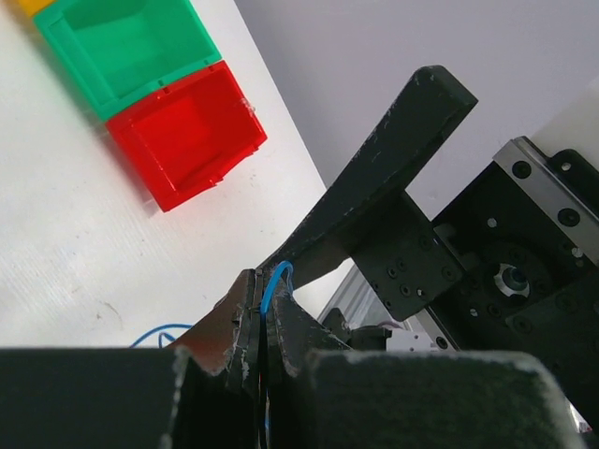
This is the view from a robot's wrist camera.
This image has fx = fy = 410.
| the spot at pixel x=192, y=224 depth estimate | 0.523 m |
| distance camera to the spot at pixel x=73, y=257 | 0.393 m |
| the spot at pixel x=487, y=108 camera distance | 0.663 m |
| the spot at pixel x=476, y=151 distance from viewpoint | 0.701 m |
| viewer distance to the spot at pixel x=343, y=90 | 0.743 m |
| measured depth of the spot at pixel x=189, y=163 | 0.537 m |
